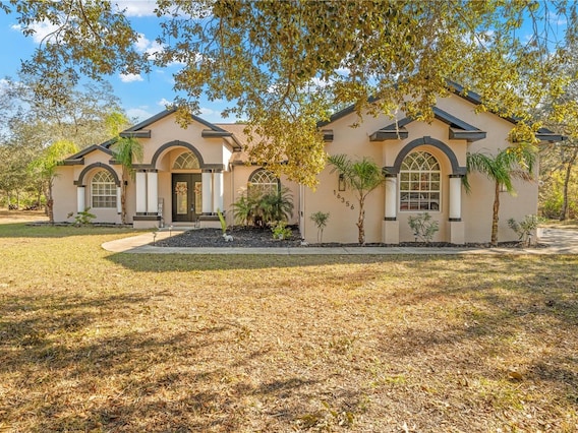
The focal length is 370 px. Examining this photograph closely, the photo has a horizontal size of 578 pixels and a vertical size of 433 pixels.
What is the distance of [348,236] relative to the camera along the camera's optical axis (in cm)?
1344

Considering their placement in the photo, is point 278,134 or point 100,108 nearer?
point 278,134

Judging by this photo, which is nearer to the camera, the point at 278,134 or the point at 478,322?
the point at 478,322

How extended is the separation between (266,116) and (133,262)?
5.10 m

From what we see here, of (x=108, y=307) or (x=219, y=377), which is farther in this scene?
(x=108, y=307)

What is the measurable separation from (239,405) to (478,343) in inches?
121

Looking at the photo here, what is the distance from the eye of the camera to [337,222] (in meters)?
13.4

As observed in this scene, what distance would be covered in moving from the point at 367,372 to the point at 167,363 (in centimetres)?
209

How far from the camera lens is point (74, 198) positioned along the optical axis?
2215cm

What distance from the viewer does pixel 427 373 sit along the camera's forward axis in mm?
3752

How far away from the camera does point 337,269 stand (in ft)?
29.3

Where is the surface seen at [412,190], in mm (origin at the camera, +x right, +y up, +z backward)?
(4467, 936, -13457)

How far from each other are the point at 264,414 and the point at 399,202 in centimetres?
1130

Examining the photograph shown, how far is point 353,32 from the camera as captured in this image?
5304 millimetres

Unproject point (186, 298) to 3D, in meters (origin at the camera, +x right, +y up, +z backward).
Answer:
(-1.77, -1.42, -6.39)

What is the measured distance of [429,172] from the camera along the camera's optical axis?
13.5 meters

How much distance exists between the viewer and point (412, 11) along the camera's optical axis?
18.0ft

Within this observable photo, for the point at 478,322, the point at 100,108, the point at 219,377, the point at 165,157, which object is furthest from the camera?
the point at 100,108

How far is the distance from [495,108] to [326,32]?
3.90 metres

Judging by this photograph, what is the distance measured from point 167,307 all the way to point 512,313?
5336 millimetres

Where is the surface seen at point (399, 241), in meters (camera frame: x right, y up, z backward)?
(3.94, -0.89, -13.30)

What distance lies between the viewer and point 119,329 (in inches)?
192

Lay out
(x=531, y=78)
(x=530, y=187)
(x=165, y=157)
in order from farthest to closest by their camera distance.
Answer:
(x=165, y=157) → (x=530, y=187) → (x=531, y=78)
